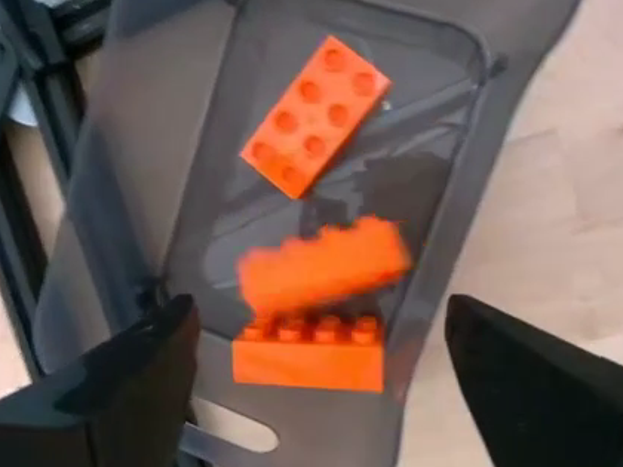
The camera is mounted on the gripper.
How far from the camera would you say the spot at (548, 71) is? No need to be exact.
~8 inches

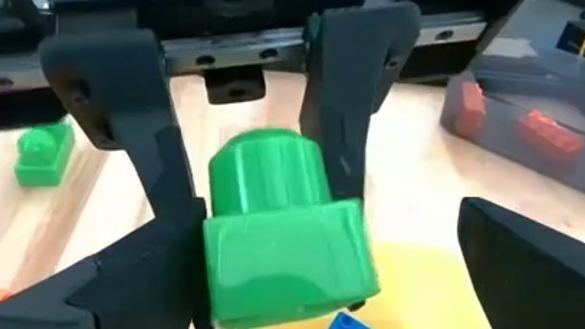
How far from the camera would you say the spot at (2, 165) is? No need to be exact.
~15 inches

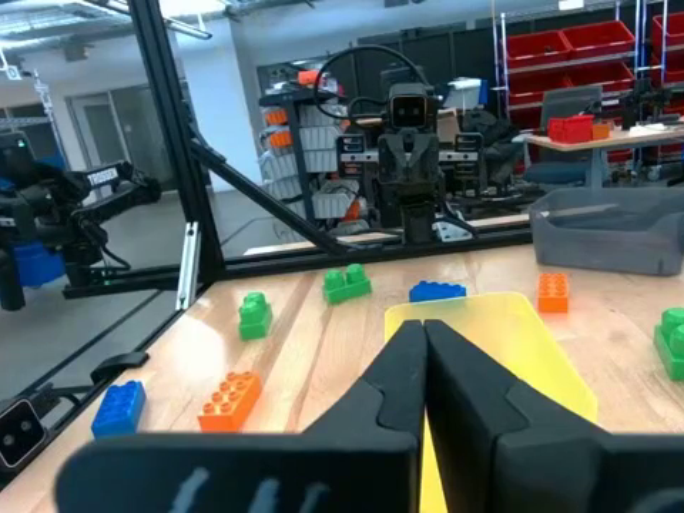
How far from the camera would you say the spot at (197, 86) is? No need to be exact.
~204 inches

